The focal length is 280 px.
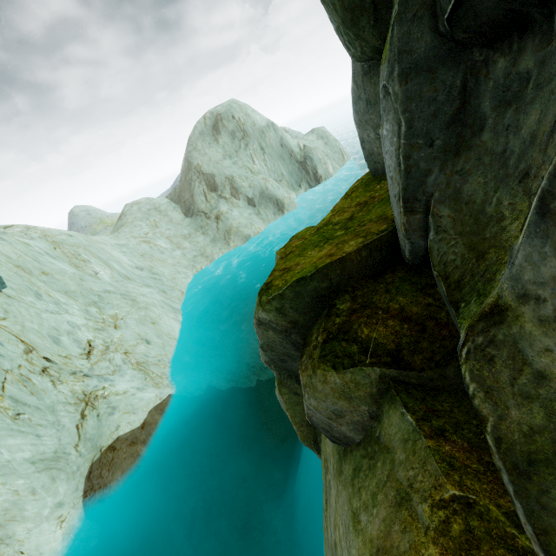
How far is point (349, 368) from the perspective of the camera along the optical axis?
13.6ft

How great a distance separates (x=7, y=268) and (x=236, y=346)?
13.8 m

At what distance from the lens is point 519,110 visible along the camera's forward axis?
8.76 ft

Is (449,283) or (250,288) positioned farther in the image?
(250,288)

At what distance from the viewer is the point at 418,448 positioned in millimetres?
2945

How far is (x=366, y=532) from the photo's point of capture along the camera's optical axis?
3336 mm

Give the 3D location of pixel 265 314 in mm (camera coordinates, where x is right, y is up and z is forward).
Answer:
(-255, -746, 5617)

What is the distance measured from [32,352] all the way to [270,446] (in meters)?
11.8

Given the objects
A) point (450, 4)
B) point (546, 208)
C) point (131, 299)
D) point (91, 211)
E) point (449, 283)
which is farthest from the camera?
point (91, 211)

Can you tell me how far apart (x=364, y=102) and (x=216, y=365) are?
16054 millimetres

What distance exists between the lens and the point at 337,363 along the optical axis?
14.1 ft

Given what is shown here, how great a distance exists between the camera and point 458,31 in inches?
109

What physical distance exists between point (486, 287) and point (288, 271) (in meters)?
3.58

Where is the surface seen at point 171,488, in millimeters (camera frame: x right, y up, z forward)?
(-4298, -8508, 11227)

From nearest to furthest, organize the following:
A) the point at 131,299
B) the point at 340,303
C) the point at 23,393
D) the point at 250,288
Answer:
the point at 340,303 → the point at 23,393 → the point at 131,299 → the point at 250,288

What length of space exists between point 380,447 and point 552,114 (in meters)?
3.98

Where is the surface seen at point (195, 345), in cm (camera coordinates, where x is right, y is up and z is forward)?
(-550, -451, 1864)

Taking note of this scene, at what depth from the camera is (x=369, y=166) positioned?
805 cm

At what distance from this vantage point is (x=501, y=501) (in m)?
2.29

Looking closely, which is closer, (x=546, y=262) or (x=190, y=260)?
(x=546, y=262)

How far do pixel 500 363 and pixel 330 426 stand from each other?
3386mm

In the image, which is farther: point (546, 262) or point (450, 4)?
point (450, 4)

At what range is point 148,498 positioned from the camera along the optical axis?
1069 cm
